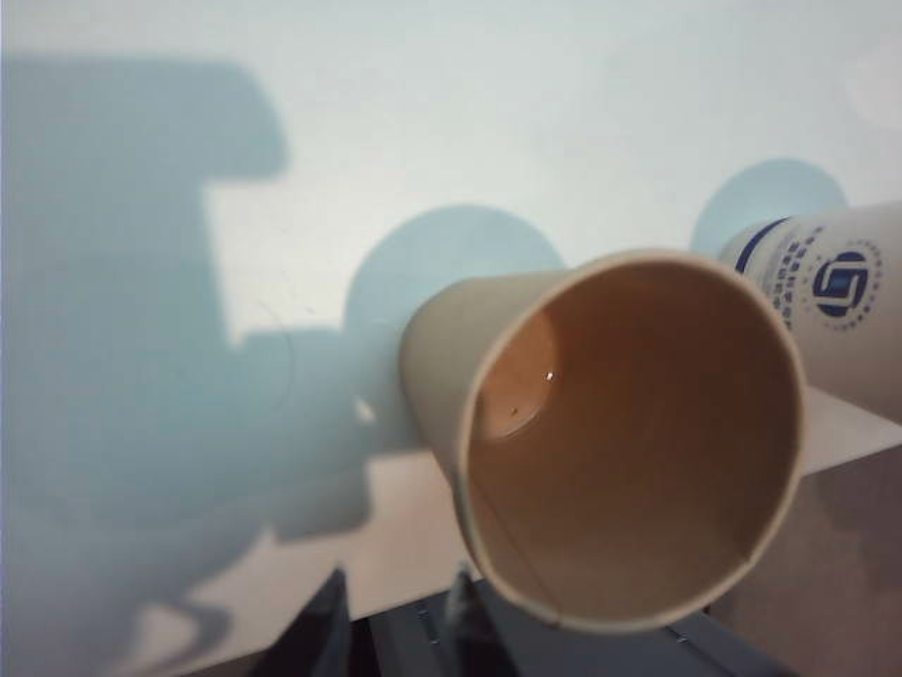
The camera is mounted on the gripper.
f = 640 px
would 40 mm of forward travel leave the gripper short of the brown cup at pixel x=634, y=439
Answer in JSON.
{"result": true}
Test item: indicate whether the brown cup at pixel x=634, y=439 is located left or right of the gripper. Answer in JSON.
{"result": "right"}
